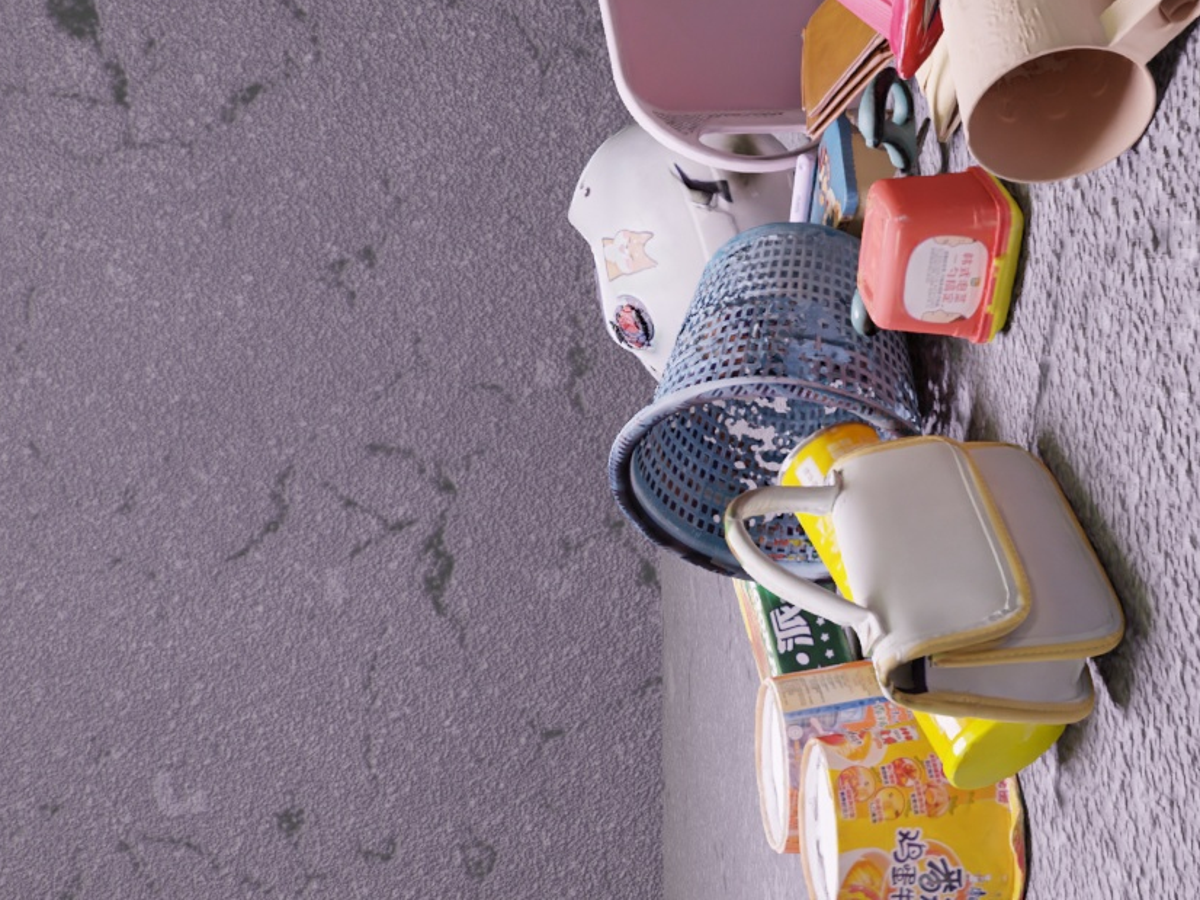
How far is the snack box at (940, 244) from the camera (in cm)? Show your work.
Opposite edges: (975, 166), (975, 344)
Actual span parallel to the image plane ≈ 10.2 cm
Apparent span = 344 − 166 = 178 px
Focal length ≈ 1330 px
Depth = focal length × actual span / apparent span = 1330 × 10.2 / 178 = 76.2 cm
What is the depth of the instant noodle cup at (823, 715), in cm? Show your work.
Opposite edges: (794, 673), (794, 853)
Actual span parallel to the image plane ≈ 12.8 cm
Apparent span = 853 − 673 = 180 px
Depth = focal length × actual span / apparent span = 1330 × 12.8 / 180 = 94.6 cm
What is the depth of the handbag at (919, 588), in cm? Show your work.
Opposite edges: (743, 568), (1103, 568)
Actual span parallel to the image plane ≈ 17.8 cm
Apparent span = 1103 − 743 = 360 px
Depth = focal length × actual span / apparent span = 1330 × 17.8 / 360 = 65.8 cm
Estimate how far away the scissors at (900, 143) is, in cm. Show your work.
Opposite edges: (882, 71), (877, 330)
Actual span parallel to the image plane ≈ 16.1 cm
Apparent span = √((882 − 877)² + (330 − 71)²) = 259 px
Depth = focal length × actual span / apparent span = 1330 × 16.1 / 259 = 82.7 cm
